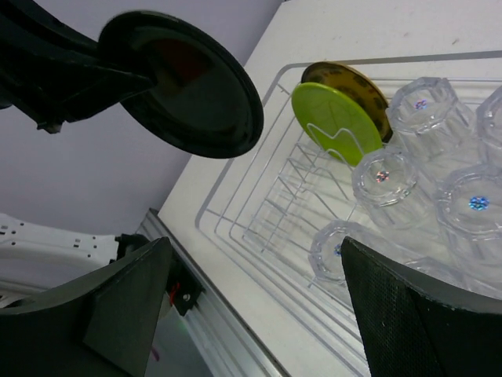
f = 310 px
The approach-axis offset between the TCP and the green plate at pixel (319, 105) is 0.263 m.
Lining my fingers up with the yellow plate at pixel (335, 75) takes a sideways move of 0.097 m right.
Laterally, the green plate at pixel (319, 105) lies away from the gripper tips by 0.082 m right.
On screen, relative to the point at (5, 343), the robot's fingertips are higher.
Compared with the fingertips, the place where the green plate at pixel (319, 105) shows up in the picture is higher.
